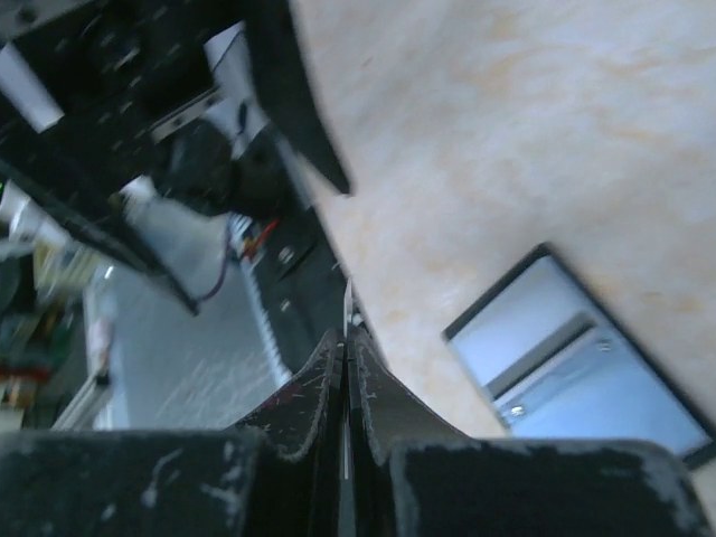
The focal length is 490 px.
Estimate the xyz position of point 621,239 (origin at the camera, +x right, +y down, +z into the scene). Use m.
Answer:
(0.166, -0.018, 0.303)

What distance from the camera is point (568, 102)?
344mm

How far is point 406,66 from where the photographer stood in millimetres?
465

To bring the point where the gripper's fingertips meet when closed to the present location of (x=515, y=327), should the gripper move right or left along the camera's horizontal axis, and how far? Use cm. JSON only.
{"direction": "right", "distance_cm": 11.1}

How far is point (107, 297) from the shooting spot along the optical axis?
2.866 feet

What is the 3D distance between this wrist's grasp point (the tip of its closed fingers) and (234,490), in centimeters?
11.8

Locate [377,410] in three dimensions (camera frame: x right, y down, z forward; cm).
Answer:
(0.3, 2.5, 8.5)

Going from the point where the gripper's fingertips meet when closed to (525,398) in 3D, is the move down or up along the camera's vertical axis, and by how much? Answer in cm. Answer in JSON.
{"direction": "down", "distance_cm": 6.5}

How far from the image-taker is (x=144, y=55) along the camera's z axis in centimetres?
19.8

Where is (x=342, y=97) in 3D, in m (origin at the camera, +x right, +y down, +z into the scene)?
(-0.016, -0.184, 0.523)

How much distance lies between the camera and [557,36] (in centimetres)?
35.9

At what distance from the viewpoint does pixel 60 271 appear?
89.6cm

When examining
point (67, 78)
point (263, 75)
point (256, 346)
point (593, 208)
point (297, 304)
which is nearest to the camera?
point (67, 78)

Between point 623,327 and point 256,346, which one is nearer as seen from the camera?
point 623,327

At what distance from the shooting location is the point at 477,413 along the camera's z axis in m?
0.350

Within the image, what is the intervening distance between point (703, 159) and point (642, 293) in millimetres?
85

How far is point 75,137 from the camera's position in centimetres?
19.9

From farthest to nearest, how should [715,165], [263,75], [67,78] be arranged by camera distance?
[715,165], [263,75], [67,78]

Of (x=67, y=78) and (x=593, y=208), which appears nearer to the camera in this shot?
(x=67, y=78)

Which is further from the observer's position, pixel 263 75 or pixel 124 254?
pixel 263 75

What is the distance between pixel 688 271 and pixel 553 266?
77mm

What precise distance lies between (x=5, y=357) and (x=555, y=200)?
12.565 feet

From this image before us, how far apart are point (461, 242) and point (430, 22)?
0.221 meters

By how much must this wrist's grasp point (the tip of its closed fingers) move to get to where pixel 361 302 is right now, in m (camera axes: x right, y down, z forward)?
(0.007, 0.010, 0.301)

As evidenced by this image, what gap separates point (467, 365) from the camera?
1.149 ft

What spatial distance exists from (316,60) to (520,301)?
0.394m

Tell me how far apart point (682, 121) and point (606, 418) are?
186mm
